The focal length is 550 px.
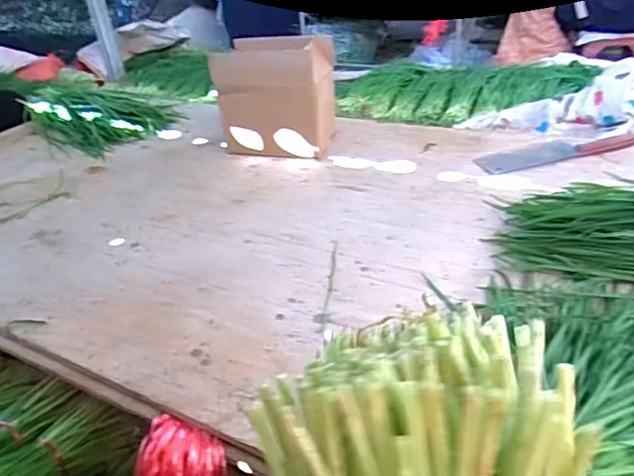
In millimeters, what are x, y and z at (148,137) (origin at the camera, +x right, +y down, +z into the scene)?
(-417, -248, 1347)

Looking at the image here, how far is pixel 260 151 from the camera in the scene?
1.187 m

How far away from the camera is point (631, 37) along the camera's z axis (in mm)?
2102

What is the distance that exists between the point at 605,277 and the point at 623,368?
18.2 centimetres

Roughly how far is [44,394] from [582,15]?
7.053 feet

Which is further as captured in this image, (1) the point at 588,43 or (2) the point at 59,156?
(1) the point at 588,43

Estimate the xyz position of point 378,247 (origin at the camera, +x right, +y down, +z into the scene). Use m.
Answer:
(0.094, 0.015, 0.848)

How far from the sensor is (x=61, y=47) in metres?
2.482

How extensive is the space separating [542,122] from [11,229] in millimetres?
1309

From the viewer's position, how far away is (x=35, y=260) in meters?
0.920

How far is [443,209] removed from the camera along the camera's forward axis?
92.8 cm

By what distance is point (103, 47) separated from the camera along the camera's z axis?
2.542 metres

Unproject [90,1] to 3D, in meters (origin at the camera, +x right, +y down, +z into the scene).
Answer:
(-1.020, -1.060, 2.430)

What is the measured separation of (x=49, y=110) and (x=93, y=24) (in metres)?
1.234

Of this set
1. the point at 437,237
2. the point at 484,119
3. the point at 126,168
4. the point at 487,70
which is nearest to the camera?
the point at 437,237

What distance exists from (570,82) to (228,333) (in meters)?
1.463

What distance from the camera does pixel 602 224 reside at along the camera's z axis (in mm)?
736

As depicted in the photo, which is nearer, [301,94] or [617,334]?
[617,334]

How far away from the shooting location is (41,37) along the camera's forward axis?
7.885ft

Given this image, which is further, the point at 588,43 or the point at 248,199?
the point at 588,43

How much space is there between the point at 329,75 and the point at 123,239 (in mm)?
532

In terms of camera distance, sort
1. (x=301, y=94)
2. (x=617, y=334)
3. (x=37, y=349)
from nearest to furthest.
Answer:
(x=617, y=334) < (x=37, y=349) < (x=301, y=94)

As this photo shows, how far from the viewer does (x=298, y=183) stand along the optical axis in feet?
3.493
